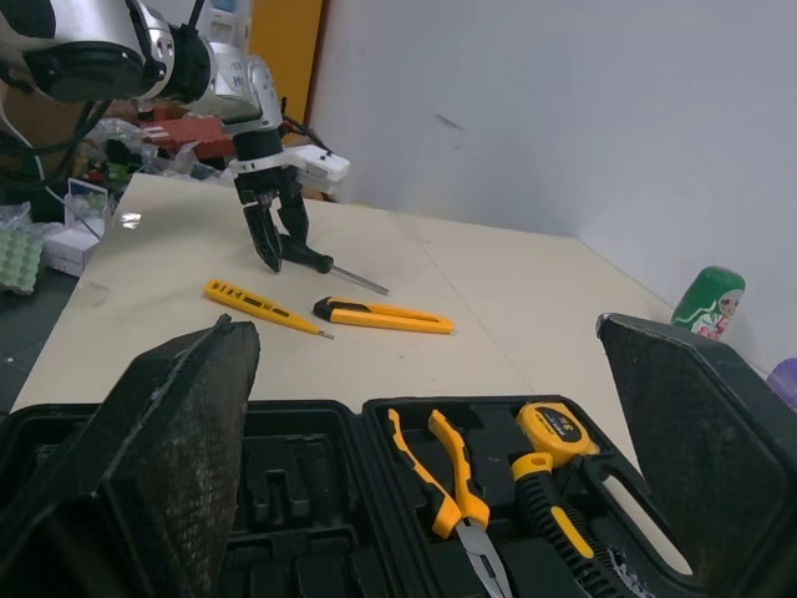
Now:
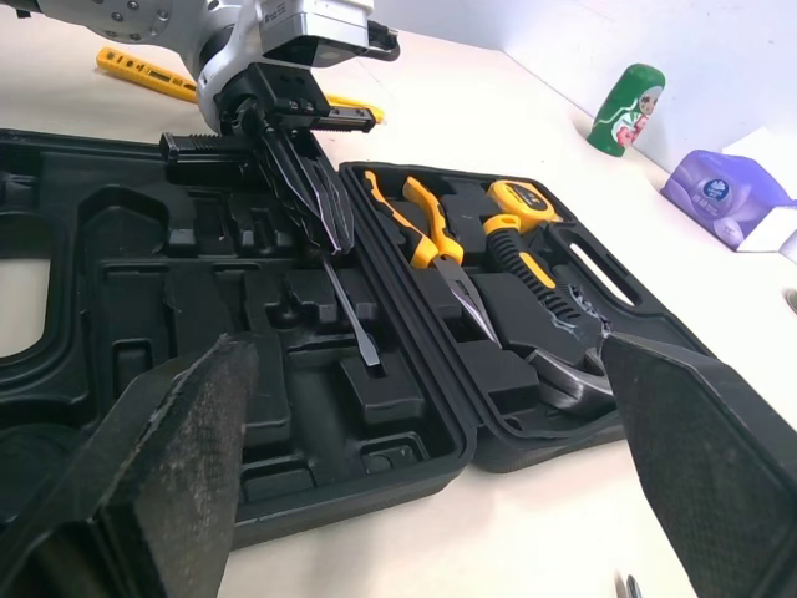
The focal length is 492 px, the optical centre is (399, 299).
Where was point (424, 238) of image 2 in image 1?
[446, 497]
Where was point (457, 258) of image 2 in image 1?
[482, 521]
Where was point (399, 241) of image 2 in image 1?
[419, 503]
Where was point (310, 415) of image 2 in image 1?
out of view
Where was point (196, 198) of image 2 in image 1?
hidden
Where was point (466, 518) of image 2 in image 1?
out of view
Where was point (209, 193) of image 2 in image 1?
hidden
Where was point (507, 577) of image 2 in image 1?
out of view
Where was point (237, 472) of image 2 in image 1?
on the gripper
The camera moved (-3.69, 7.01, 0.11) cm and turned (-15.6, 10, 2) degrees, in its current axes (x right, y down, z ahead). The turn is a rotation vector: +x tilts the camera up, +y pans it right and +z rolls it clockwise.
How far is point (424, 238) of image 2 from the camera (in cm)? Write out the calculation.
In image 1: (446, 497)
Lens distortion: small
Corrected for the turn = (446, 497) rotated by (15.6, -10, -2) degrees = (363, 353)
Shift in y = 353 - 238 = 115 px
Pixels from centre = 353 - 299 = 54 px
Depth = (focal length · move down - pixels from centre · move ahead) / shift = (492 · 7.01 - 54 · 0.11) / 115 = (3448.92 - 5.94) / 115 = 3442.98 / 115 = 29.9 cm
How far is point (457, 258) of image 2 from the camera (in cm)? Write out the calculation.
In image 1: (482, 521)
Lens distortion: small
Corrected for the turn = (482, 521) rotated by (15.6, -10, -2) degrees = (397, 371)
Shift in y = 371 - 258 = 113 px
Pixels from centre = 371 - 299 = 72 px
Depth = (focal length · move down - pixels from centre · move ahead) / shift = (492 · 7.01 - 72 · 0.11) / 113 = (3448.92 - 7.92) / 113 = 3441 / 113 = 30.5 cm
